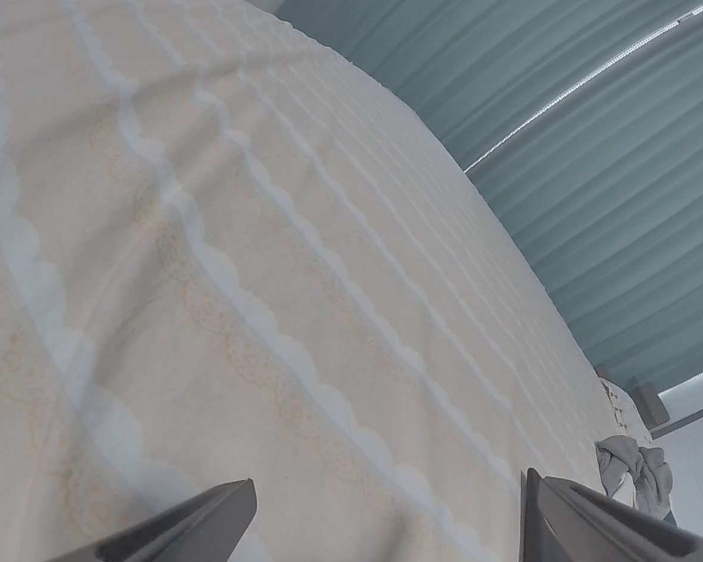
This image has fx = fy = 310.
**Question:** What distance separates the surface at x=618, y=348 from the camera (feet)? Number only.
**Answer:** 4.3

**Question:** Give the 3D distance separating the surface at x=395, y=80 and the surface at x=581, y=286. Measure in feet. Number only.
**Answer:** 4.8

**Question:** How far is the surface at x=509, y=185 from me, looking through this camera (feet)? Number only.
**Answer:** 4.7

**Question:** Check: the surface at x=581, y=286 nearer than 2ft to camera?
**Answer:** no

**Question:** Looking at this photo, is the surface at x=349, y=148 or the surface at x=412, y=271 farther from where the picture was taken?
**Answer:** surface at x=349, y=148

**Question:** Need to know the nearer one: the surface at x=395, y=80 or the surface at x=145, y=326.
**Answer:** surface at x=145, y=326

